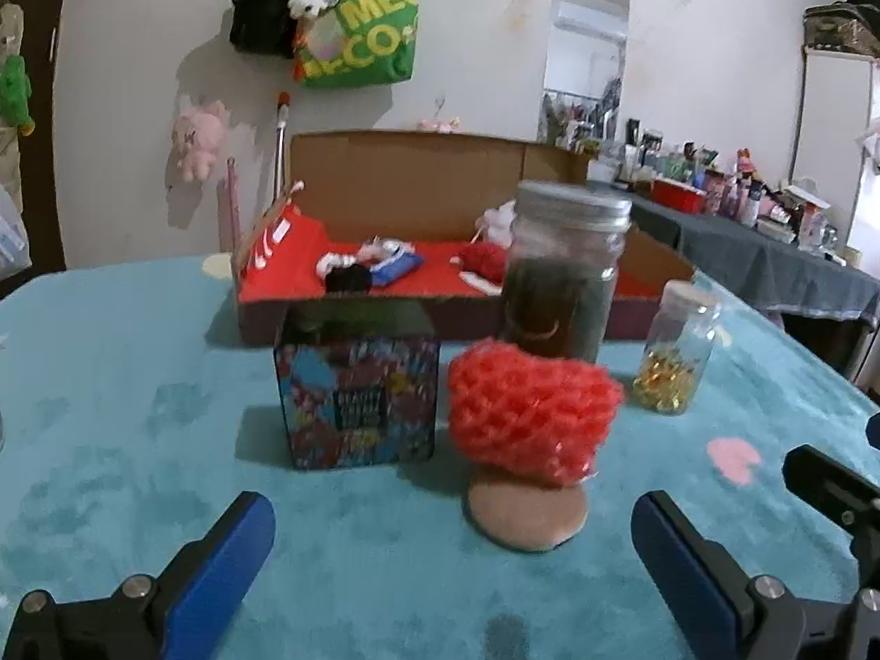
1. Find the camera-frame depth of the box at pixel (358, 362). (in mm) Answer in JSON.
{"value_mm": 173}
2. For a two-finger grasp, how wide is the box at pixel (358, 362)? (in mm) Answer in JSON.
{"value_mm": 67}
